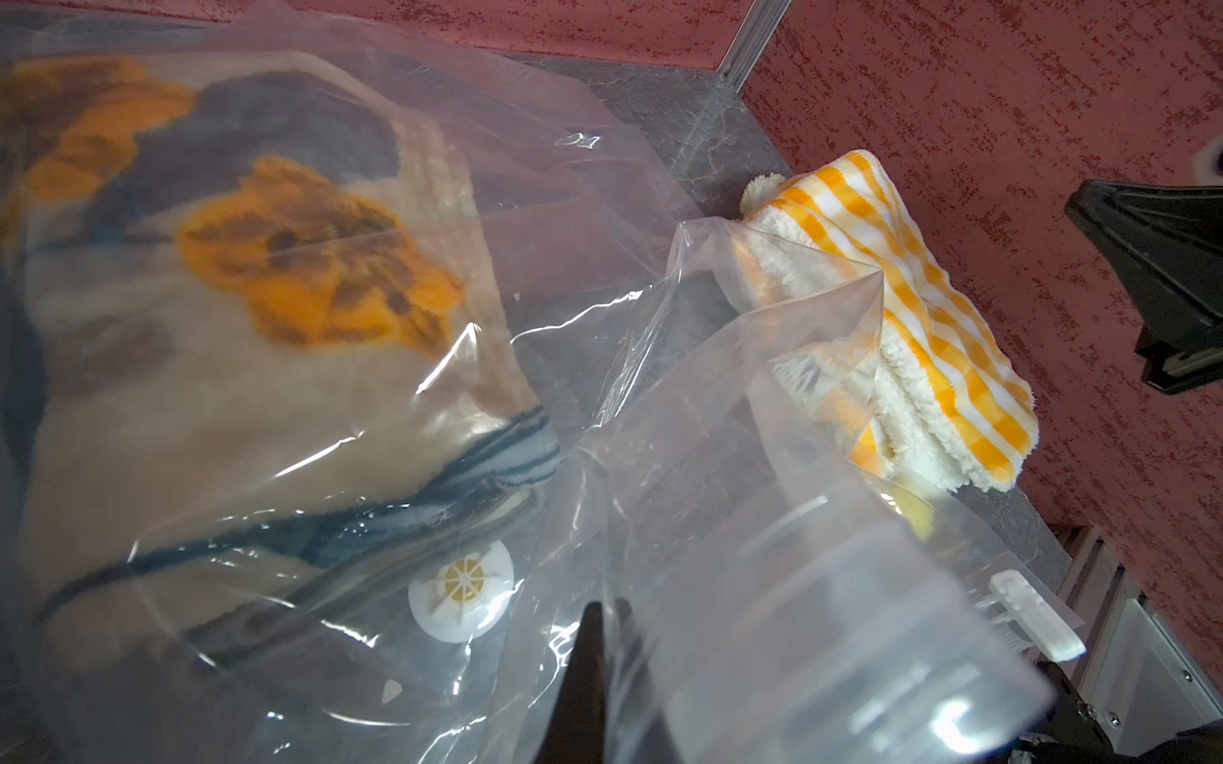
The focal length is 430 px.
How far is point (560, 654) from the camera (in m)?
0.24
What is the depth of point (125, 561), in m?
0.13
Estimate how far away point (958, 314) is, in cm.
37.5
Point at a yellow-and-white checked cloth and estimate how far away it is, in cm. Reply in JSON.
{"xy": [953, 425], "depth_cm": 28.6}
